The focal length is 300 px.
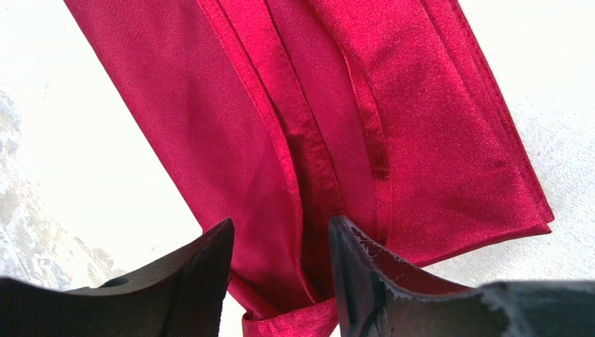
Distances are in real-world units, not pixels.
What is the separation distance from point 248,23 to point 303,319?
0.455 ft

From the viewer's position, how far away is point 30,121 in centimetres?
19.3

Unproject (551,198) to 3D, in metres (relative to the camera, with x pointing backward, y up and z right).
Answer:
(-0.135, -0.012, 0.113)

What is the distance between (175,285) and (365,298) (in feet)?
0.176

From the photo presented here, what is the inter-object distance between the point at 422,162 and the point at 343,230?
4.8cm

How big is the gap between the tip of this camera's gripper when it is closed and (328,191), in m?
0.026

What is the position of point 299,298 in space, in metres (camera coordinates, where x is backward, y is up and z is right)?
(-0.171, -0.072, -0.002)

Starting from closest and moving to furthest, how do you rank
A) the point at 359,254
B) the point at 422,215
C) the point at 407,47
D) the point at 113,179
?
the point at 359,254, the point at 407,47, the point at 422,215, the point at 113,179

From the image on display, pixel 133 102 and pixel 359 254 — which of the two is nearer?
pixel 359 254

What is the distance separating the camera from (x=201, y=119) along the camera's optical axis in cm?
15.2

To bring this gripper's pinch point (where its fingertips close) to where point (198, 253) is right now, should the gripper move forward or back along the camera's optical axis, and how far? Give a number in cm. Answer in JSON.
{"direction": "back", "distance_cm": 5.1}

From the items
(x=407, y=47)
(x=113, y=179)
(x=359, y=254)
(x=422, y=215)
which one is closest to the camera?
(x=359, y=254)

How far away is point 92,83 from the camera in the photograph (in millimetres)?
172

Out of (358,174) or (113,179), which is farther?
(113,179)

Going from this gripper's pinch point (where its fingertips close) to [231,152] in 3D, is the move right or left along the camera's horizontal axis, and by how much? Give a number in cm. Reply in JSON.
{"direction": "left", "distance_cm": 2.9}

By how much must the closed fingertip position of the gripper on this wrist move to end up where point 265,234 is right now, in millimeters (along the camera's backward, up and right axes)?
(-18, -10, -12)

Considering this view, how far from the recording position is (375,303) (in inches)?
3.05

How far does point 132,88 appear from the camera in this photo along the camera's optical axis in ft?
0.509

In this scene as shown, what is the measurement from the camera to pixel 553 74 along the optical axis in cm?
11.9

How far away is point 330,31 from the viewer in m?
0.126

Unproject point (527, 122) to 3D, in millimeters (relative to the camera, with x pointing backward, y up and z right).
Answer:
(-127, 21, 96)

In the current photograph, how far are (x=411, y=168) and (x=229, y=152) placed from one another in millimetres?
90

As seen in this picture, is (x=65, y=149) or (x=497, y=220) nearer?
(x=497, y=220)

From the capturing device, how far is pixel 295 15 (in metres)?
0.128

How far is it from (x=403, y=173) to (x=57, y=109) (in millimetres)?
208

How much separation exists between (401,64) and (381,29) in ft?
0.053

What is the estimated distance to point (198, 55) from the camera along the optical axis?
0.464 feet
